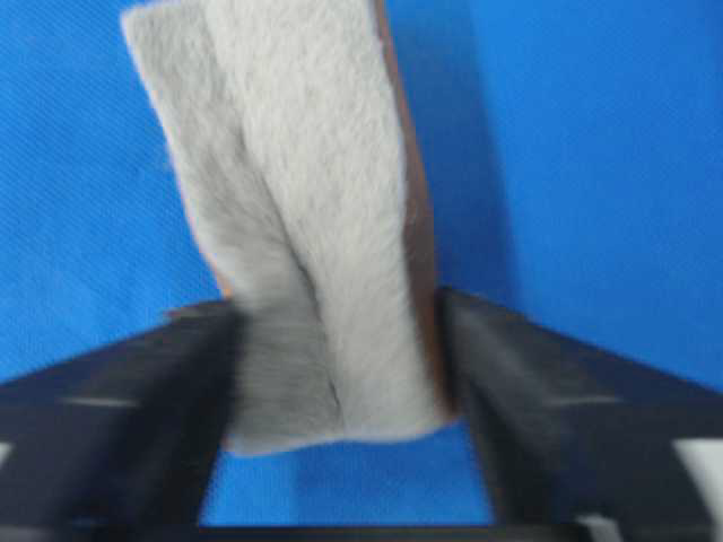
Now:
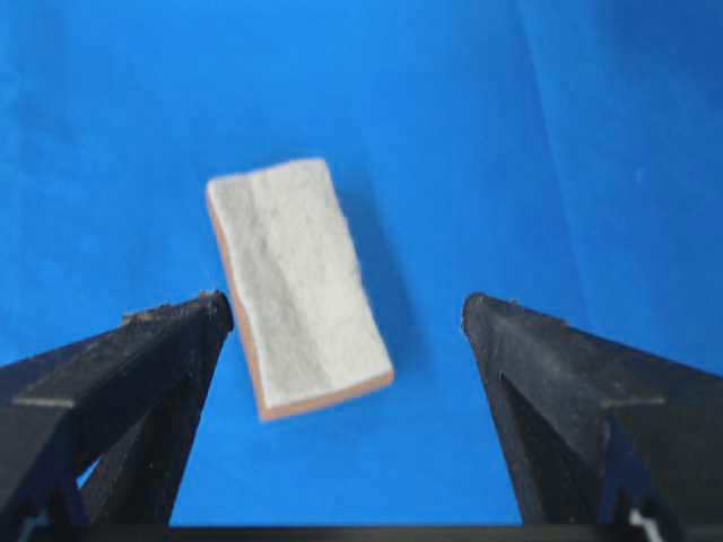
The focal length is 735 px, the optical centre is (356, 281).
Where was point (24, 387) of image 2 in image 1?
on the gripper
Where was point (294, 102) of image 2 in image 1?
out of view
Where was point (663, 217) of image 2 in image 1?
out of view
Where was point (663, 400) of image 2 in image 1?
on the gripper
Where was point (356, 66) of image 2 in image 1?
out of view
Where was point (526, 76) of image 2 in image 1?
out of view
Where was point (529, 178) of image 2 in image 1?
out of view
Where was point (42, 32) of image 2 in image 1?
out of view
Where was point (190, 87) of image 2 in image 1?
out of view
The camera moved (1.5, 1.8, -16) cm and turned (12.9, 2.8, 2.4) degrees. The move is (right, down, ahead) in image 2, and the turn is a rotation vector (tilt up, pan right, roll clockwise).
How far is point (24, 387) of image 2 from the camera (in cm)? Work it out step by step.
Match in image 1: it moves with the camera, so can't triangulate
Estimated depth ≈ 8.8 cm
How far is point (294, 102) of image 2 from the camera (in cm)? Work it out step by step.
Match in image 1: out of view, so can't triangulate
Estimated depth ≈ 37.9 cm
